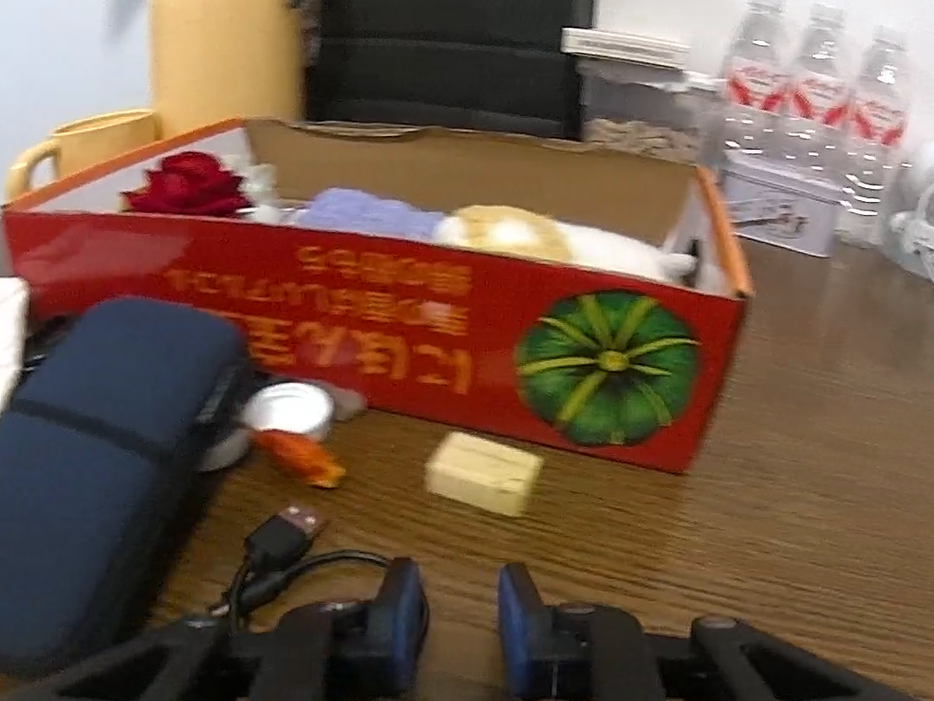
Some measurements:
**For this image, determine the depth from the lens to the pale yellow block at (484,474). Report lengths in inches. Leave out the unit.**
7.9

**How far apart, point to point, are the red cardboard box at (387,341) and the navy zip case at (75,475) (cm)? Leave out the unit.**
11.5

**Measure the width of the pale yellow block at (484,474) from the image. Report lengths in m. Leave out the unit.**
0.023

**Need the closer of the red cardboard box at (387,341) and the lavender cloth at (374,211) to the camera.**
red cardboard box

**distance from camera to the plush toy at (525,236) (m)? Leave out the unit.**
0.253

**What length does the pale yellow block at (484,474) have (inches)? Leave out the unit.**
1.4

